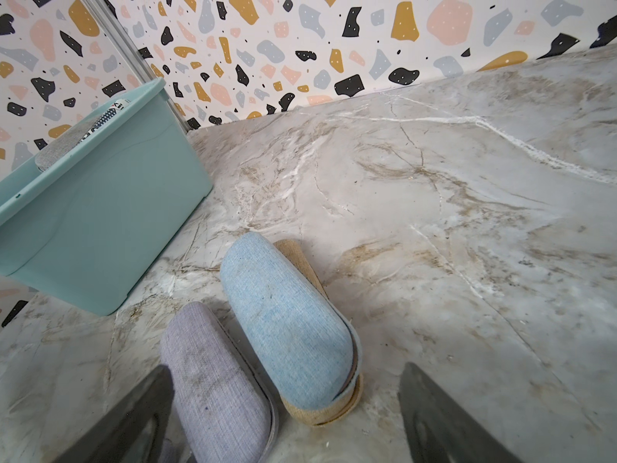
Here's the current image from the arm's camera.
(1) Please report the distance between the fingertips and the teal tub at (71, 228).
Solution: 33.6 cm
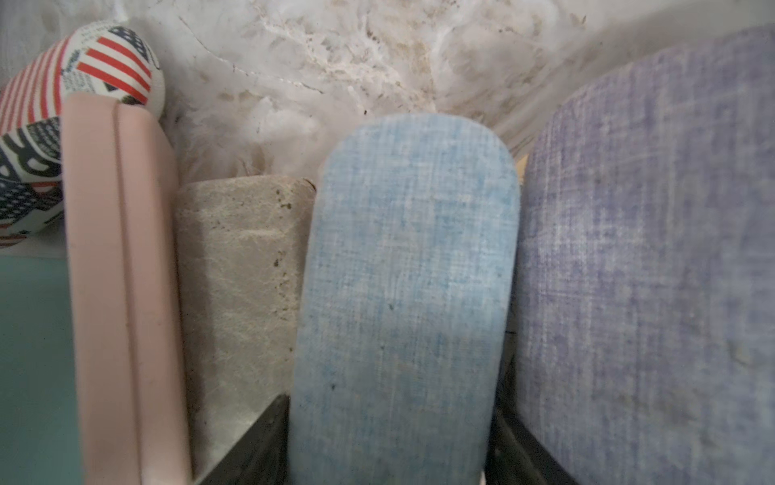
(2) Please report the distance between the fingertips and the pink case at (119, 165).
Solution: 12.4 cm
